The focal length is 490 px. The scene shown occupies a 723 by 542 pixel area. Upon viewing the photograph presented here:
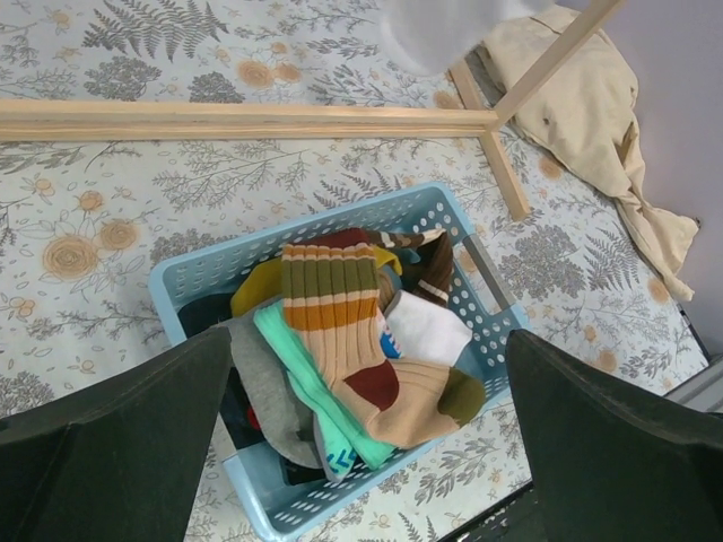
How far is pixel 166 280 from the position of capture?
0.359 metres

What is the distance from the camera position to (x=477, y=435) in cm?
48.4

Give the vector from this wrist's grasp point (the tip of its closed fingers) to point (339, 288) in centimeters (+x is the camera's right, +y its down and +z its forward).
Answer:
(-1.8, -0.8, 20.4)

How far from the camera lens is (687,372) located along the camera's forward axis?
2.120 feet

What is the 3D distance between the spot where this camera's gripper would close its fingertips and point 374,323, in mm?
216

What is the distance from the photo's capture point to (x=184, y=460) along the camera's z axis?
0.114m

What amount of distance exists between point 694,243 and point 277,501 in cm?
71.0

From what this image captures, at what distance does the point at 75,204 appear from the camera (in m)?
0.423

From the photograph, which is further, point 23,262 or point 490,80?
point 490,80

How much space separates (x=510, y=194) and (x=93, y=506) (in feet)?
2.029

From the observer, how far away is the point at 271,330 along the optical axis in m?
0.356

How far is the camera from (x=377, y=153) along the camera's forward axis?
1.911ft

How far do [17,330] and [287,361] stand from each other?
20.6 cm

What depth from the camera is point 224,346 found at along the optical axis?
5.75 inches

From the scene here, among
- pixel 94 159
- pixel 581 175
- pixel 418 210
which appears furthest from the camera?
pixel 581 175

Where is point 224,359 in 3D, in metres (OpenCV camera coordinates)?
(-0.041, 0.027, 0.146)

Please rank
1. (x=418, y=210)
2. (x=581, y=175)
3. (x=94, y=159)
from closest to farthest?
(x=94, y=159) → (x=418, y=210) → (x=581, y=175)

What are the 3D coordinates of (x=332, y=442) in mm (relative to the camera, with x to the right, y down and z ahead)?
(-21, 126, 357)

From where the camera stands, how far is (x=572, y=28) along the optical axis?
1.691ft

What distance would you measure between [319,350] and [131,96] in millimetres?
329

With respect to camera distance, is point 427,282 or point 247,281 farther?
point 427,282

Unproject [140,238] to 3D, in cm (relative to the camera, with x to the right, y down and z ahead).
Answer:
(-19.4, -2.8, 43.3)

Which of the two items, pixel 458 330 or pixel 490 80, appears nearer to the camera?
pixel 458 330

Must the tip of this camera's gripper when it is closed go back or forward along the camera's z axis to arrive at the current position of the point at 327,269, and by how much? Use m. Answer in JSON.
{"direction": "forward", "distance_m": 0.213}

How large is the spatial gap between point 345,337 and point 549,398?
0.838 ft

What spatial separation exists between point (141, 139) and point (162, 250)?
0.116m

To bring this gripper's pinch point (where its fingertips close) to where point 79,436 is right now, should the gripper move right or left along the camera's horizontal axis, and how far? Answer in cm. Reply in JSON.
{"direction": "left", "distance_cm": 4.6}
